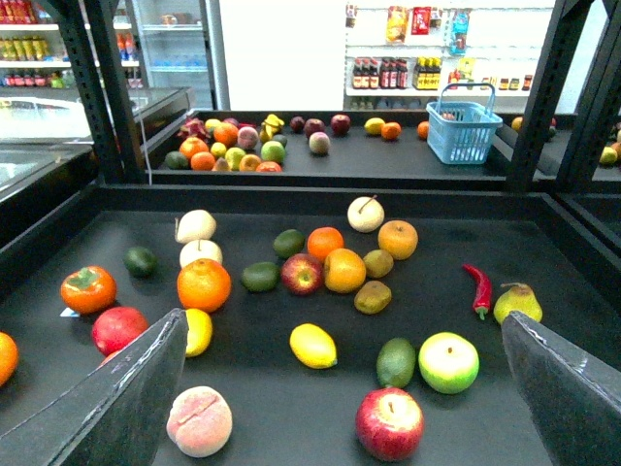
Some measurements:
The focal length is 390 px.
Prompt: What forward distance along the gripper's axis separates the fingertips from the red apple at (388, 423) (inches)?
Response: 8.4

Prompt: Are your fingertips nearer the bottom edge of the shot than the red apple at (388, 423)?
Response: no

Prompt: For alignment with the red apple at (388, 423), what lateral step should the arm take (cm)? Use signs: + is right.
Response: +8.5

